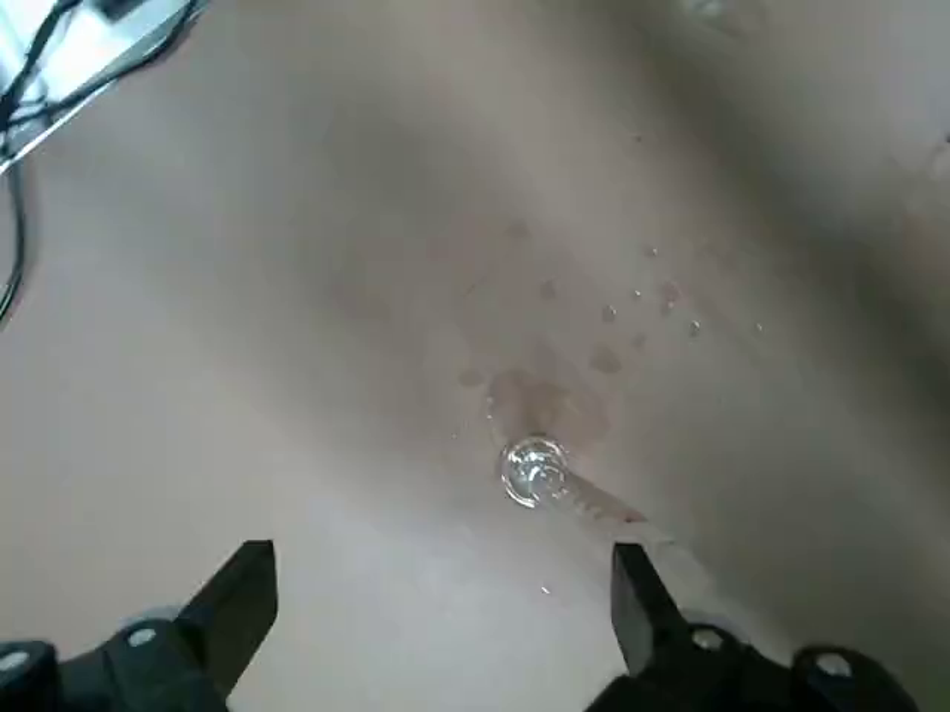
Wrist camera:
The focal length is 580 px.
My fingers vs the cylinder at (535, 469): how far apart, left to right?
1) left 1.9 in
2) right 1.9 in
2) right 1.9 in
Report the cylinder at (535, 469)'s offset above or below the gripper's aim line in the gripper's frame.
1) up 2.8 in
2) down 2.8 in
2) down 2.8 in
